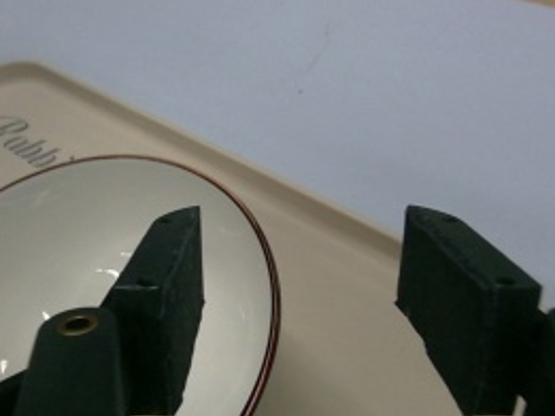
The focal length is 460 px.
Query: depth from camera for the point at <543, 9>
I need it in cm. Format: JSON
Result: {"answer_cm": 31.2}
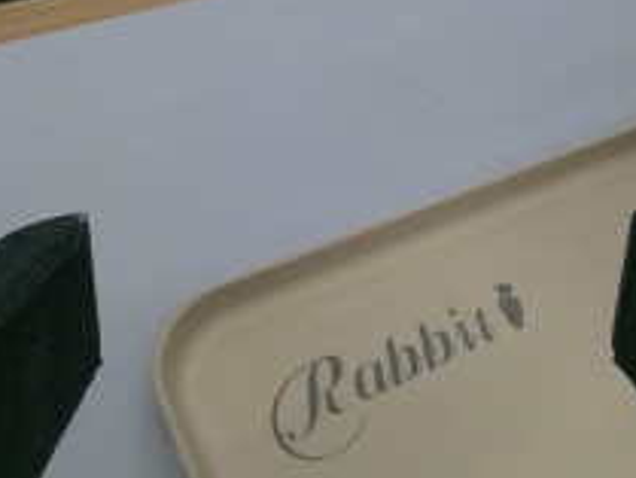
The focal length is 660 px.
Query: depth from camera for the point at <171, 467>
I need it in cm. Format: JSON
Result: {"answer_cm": 19.9}
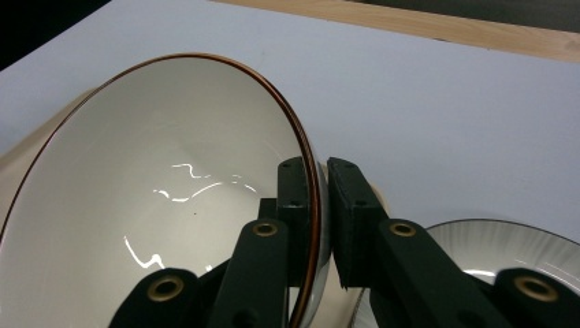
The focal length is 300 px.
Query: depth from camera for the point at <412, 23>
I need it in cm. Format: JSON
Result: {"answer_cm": 41.0}
